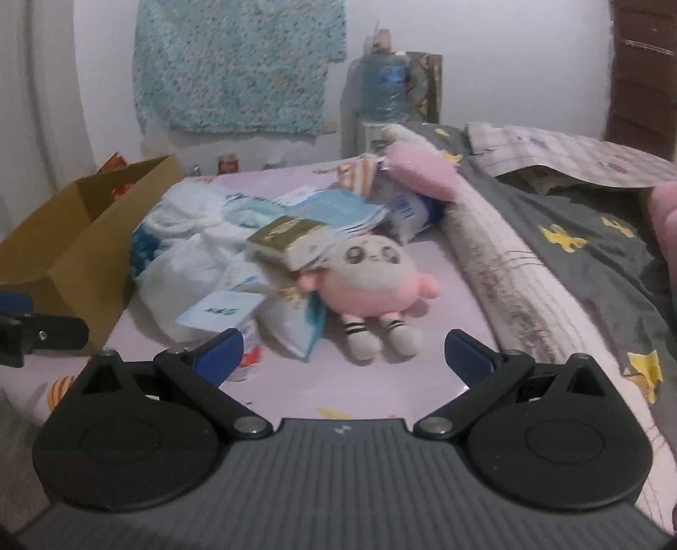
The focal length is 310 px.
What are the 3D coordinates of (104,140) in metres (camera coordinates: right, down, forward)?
(-1.475, -0.839, 1.381)

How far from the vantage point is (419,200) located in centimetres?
43.6

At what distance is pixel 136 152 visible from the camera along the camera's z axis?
60.11 inches

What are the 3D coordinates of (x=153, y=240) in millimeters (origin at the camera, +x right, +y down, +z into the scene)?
(-234, -44, 334)

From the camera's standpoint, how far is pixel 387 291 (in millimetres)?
297

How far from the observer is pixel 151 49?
1219 millimetres

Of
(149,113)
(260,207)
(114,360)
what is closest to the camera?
(114,360)

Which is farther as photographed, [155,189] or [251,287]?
[155,189]

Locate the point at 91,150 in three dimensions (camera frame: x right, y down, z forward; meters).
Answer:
(-1.569, -0.785, 1.366)

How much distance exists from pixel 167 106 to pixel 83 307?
69.96 inches

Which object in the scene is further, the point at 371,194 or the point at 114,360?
the point at 371,194

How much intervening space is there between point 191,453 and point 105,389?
0.051 metres

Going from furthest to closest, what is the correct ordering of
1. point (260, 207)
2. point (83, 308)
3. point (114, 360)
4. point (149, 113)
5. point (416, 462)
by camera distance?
point (149, 113)
point (260, 207)
point (83, 308)
point (114, 360)
point (416, 462)

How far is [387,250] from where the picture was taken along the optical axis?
304 millimetres

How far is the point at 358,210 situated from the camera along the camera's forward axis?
0.426m

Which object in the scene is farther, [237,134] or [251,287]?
[237,134]

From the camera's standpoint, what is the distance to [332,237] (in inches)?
12.27

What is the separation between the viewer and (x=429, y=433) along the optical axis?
57 mm

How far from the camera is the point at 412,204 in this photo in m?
0.435

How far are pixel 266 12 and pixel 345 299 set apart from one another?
1955mm

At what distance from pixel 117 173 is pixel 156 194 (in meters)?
0.199

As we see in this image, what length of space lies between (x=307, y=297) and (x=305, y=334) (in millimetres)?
37

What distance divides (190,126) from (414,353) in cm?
190.7
